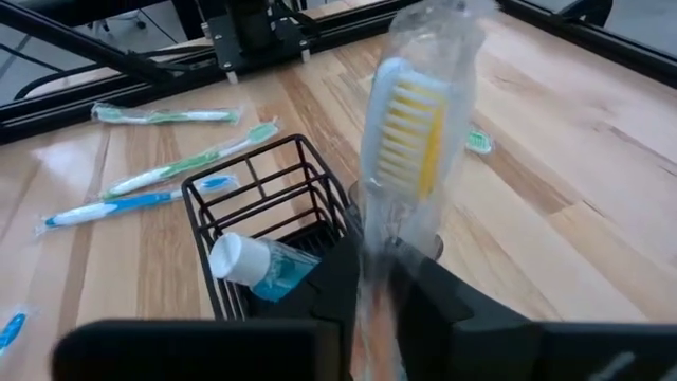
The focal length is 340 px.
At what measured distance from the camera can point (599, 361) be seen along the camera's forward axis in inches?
1.37

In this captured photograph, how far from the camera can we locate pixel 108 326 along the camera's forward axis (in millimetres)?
35

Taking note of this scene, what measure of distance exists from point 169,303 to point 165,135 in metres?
0.226

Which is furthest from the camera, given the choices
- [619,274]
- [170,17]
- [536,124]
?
[170,17]

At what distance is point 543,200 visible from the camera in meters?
0.272

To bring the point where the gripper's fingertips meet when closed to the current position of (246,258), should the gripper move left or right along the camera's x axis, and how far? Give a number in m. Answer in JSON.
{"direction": "left", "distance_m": 0.054}

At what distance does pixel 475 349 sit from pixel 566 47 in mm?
504

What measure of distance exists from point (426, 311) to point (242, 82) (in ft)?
1.509

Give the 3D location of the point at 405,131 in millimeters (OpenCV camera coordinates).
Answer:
(17, -15, 87)

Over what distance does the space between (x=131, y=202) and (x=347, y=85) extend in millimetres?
273

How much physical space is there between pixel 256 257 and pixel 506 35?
1.545 ft

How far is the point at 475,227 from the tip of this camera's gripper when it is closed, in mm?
182

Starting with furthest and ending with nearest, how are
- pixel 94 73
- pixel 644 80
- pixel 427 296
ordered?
pixel 94 73
pixel 644 80
pixel 427 296

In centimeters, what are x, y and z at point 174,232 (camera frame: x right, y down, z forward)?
(-14.3, 3.5, 29.8)

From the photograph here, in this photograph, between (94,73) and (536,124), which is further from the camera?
(94,73)

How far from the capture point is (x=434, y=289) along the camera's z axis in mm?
71

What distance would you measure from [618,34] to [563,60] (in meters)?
0.062

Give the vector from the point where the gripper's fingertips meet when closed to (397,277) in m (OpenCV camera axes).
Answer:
(0.004, 0.004, -0.021)

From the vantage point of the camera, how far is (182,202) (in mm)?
322

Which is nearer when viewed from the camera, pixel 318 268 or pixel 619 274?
pixel 318 268

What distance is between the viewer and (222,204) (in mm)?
313

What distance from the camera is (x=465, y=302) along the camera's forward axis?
65 millimetres

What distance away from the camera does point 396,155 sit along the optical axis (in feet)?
0.292

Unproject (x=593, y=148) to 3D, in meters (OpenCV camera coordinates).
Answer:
(0.228, -0.039, 0.304)

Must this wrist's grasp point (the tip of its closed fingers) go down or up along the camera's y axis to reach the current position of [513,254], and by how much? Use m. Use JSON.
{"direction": "down", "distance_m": 0.026}

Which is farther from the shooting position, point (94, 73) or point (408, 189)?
point (94, 73)

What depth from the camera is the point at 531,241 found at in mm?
250
